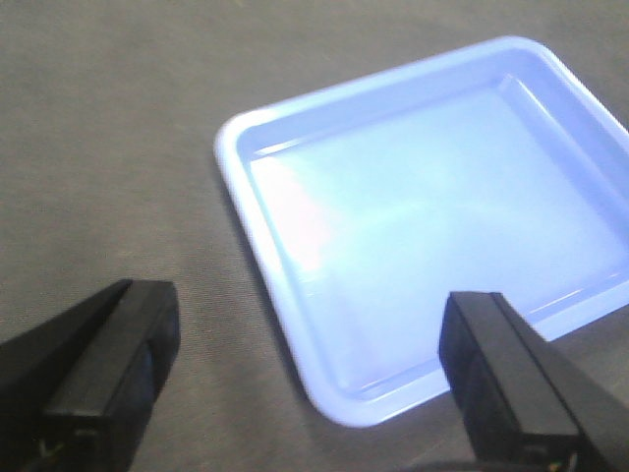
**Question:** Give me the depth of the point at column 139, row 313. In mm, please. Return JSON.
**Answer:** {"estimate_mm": 102}

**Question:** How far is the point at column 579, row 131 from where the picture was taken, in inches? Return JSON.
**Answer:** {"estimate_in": 17.3}

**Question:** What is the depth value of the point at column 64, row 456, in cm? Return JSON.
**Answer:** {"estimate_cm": 7.9}

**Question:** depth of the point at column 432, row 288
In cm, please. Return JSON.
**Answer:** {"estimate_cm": 36.1}

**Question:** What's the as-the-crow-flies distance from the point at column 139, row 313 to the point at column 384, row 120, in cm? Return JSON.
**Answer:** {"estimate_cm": 38.4}

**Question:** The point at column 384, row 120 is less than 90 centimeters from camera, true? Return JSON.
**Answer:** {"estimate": true}

